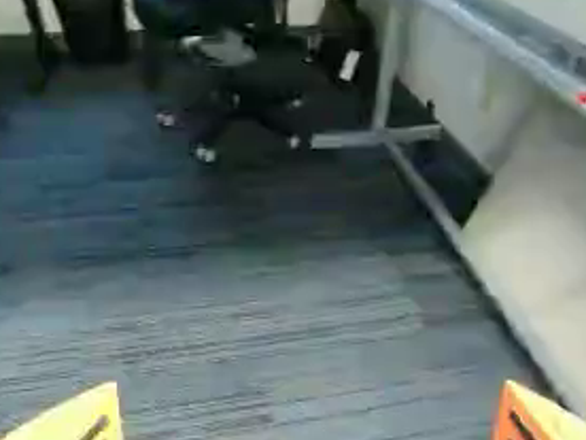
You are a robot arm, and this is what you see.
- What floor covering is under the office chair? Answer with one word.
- carpet
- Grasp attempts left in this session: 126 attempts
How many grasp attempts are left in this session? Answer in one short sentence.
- There are 126 attempts left.
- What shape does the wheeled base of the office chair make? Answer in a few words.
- a star with spokes
- Looking at this photo, is the spot at 88,18 or pixel 510,196 farther from where the picture was taken?
- The spot at 88,18.
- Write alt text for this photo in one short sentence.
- An office chair stands near a grey metal desk frame, seen from above a robot gripper.
